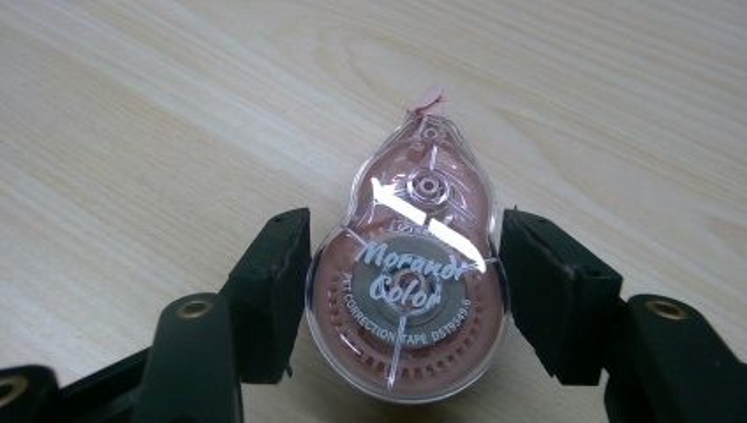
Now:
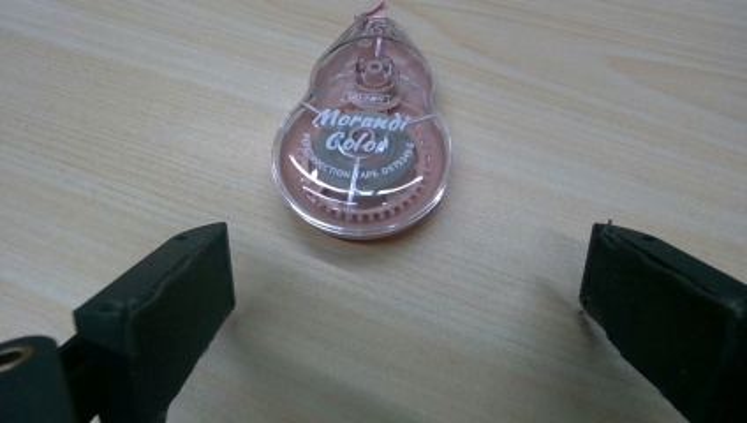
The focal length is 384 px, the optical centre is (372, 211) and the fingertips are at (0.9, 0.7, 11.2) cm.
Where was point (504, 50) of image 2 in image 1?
[605, 190]
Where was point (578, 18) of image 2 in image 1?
[682, 164]
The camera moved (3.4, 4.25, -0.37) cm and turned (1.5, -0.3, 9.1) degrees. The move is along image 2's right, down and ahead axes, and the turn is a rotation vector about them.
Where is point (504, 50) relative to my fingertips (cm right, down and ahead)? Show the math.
Same point in image 1: (605, 190)
Lens distortion: small
With the camera's turn undone = (605, 190) rotated by (-1.5, 0.3, -9.1) degrees = (602, 163)
Disparity in y = 163 - 50 = 113 px
Pixels from centre = 163 - 211 = -48 px
Depth = (focal length * move down - pixels from centre * move ahead) / disparity = (384 * 4.25 - (-48) * (-0.37)) / 113 = (1632 - 17.76) / 113 = 1614.24 / 113 = 14.3 cm
Right of the camera = (x - centre x) * depth / focal length = (504 - 372) * 14.3 / 384 = 4.9 cm
Down from the camera = (y - centre y) * depth / focal length = (50 - 211) * 14.3 / 384 = -6.0 cm
From the fingertips = (right, down, depth) - fingertips = (4.9, -6.0, 14.3) - (0.9, 0.7, 11.2) = (4.0, -6.7, 3.1) cm
Between the fingers? no
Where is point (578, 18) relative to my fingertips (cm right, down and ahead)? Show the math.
Same point in image 1: (682, 164)
Lens distortion: small
With the camera's turn undone = (682, 164) rotated by (-1.5, 0.3, -9.1) degrees = (673, 125)
Disparity in y = 125 - 18 = 107 px
Pixels from centre = 125 - 211 = -86 px
Depth = (focal length * move down - pixels from centre * move ahead) / disparity = (384 * 4.25 - (-86) * (-0.37)) / 107 = (1632 - 31.82) / 107 = 1600.18 / 107 = 15.0 cm
Right of the camera = (x - centre x) * depth / focal length = (578 - 372) * 15.0 / 384 = 8.0 cm
Down from the camera = (y - centre y) * depth / focal length = (18 - 211) * 15.0 / 384 = -7.5 cm
From the fingertips = (right, down, depth) - fingertips = (8.0, -7.5, 15.0) - (0.9, 0.7, 11.2) = (7.1, -8.2, 3.8) cm
Between the fingers? no
